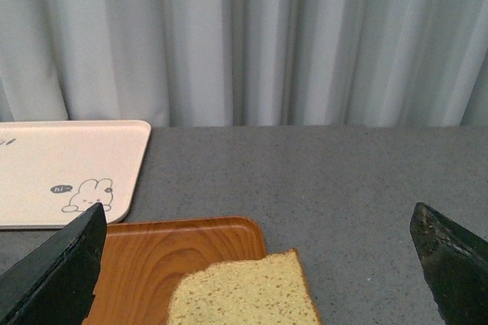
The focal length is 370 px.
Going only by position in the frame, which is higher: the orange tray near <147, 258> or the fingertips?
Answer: The fingertips.
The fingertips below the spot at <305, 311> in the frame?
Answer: No.
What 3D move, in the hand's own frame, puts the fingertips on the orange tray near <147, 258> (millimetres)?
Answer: Left: 95 mm, down: 280 mm and forward: 224 mm.
